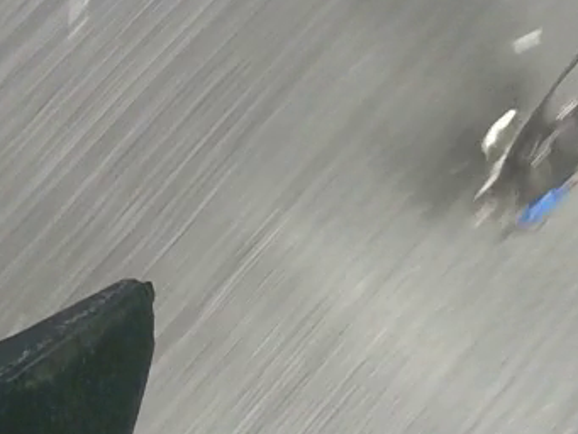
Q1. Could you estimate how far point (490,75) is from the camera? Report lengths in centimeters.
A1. 39.8 centimeters

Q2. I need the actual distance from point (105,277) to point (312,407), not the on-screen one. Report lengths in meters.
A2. 0.124 meters

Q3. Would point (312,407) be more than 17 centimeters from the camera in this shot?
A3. Yes

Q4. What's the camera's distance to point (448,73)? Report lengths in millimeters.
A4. 397 millimeters

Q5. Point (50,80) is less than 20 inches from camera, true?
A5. Yes

